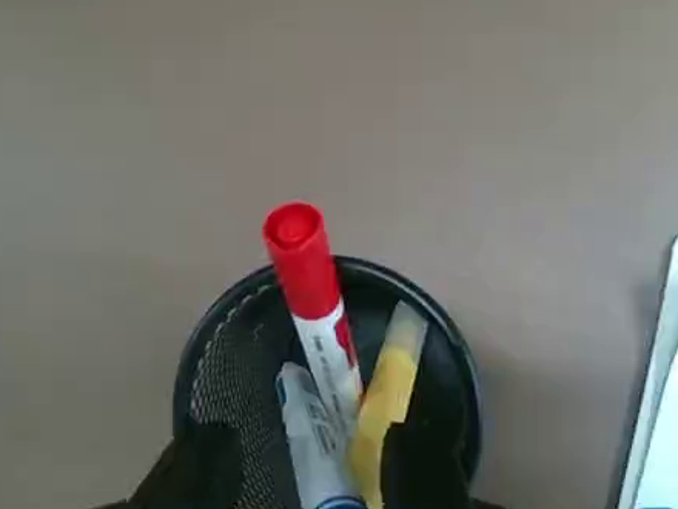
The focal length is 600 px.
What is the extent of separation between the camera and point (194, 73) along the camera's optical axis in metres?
0.295

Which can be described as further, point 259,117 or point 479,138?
point 259,117

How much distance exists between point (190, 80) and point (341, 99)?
0.255ft

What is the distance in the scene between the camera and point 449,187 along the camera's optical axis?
261 millimetres

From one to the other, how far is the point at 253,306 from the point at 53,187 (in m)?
0.178

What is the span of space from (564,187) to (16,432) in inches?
11.31

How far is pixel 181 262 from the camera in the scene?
28.7cm

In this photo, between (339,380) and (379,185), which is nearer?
(339,380)

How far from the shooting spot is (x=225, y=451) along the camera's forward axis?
0.124m

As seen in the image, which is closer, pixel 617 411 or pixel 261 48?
pixel 617 411

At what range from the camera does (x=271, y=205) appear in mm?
279

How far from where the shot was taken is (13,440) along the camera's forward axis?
30.0cm

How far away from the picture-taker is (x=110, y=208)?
0.299 m

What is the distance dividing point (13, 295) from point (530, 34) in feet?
0.921

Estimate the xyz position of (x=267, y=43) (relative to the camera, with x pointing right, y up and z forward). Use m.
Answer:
(-0.034, 0.101, 0.287)

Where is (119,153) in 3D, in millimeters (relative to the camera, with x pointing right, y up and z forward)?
(-110, 50, 301)

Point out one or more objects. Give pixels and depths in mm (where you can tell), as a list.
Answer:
- blue pen (321,472)
- red-topped pen (305,276): 145 mm
- mesh cup (218,350)

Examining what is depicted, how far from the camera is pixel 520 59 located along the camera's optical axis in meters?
0.259
